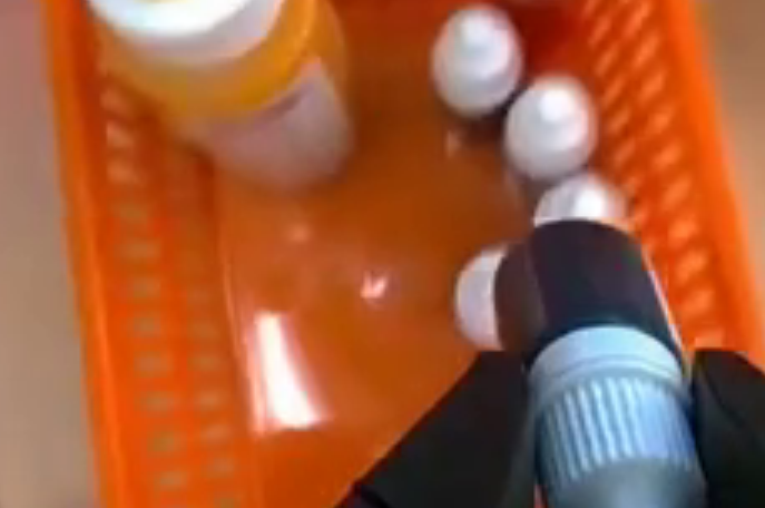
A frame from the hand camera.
depth of the orange basket at (225,476) (cm):
21
the tiny white-capped bottle at (552,111) physical width (cm):
2
3D distance between the orange basket at (225,476) and the tiny white-capped bottle at (552,111) (cm):
10
